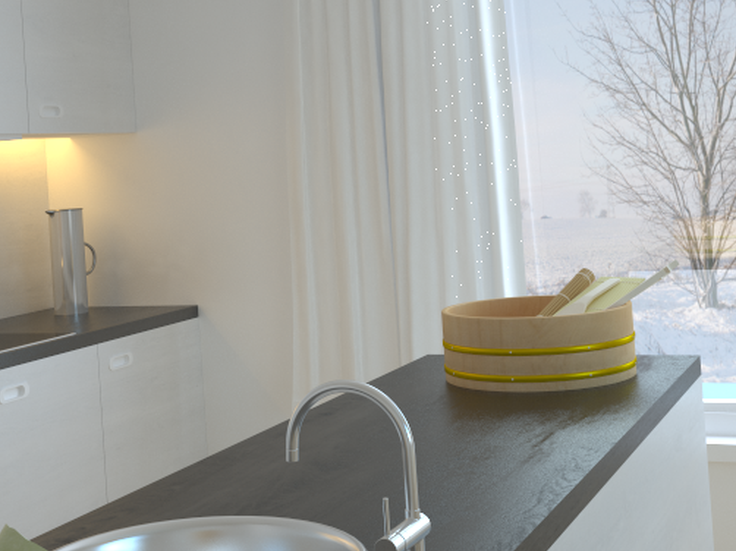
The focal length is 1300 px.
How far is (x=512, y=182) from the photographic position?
3.91 metres

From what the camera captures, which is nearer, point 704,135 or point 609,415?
point 609,415

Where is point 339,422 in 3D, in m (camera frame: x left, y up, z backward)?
(0.05, -0.25, -2.28)

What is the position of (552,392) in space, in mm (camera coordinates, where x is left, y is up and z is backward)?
(-338, -212, -2450)

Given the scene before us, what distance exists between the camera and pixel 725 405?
3853mm

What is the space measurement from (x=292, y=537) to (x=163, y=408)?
2.61 meters

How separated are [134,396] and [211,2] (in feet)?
4.34

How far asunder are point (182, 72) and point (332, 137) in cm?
64

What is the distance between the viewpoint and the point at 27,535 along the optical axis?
11.6ft

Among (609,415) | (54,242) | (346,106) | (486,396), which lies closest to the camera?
(609,415)

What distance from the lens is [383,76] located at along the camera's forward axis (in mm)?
3957

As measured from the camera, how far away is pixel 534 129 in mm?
3990

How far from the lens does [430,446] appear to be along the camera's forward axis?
2057mm

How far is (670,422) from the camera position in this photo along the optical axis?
2.43 metres

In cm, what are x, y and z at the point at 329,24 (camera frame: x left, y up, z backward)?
(12, 79, -403)

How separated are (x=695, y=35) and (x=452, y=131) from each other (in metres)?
0.76

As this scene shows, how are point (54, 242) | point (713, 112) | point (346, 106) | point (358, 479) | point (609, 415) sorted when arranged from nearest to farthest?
point (358, 479), point (609, 415), point (713, 112), point (346, 106), point (54, 242)

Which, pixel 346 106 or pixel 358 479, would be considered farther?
pixel 346 106

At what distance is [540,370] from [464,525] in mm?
875

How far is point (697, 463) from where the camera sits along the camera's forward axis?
266 cm

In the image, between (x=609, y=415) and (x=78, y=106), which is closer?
(x=609, y=415)

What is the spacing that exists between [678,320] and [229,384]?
1480 mm

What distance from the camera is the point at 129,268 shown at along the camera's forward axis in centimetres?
450
